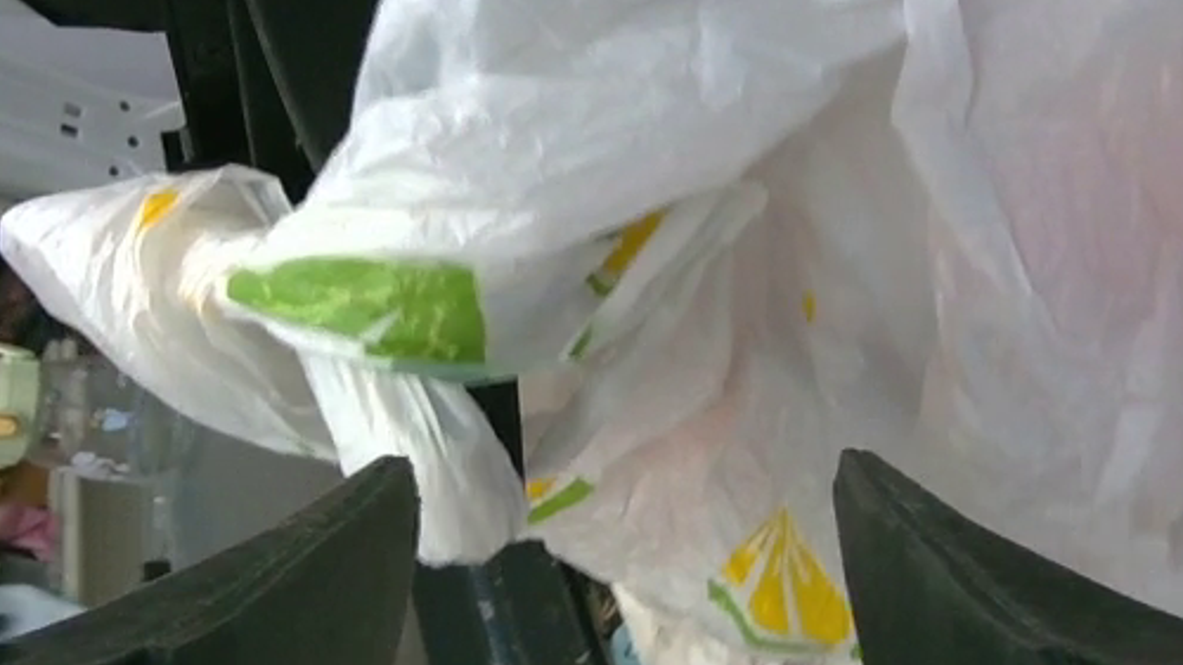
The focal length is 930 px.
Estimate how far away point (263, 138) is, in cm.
17.0
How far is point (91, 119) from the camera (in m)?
0.45
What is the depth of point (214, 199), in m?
0.16
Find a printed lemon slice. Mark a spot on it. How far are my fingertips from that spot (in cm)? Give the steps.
Where the fingertips would meet: at (623, 473), depth ≈ 14.9 cm
Printed lemon slice: at (793, 604), depth ≈ 25.1 cm
Ahead = object depth − fingertip depth = 25.1 − 14.9 = 10.2 cm
Right of the fingertips ≈ 4.2 cm
Down from the fingertips ≈ 4.9 cm
Distance = √(ahead² + right² + down²) = √(10.2² + 4.2² + 4.9²) = 12.1 cm
